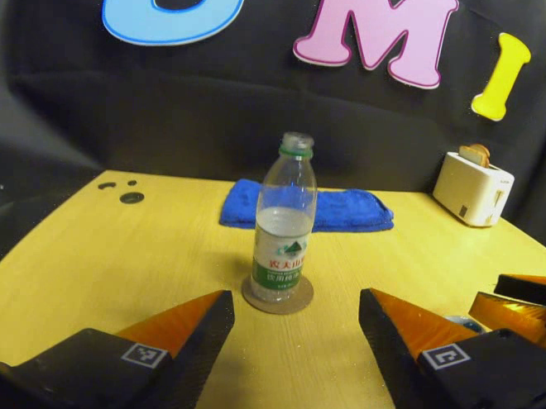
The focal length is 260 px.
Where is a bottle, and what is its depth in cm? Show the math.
Location: (285, 211)
Opposite edges: (255, 214), (313, 220)
Size in pixels = √((313 - 255)² + (220 - 214)²) = 58 px
Real size ≈ 5.9 cm
Distance from the camera = focal length × real size / size in pixels = 260 × 5.9 / 58 = 26.4 cm
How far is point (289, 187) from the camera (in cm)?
24.6
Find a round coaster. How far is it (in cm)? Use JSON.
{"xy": [289, 306], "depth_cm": 30.3}
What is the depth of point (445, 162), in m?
0.665
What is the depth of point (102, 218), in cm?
41.1
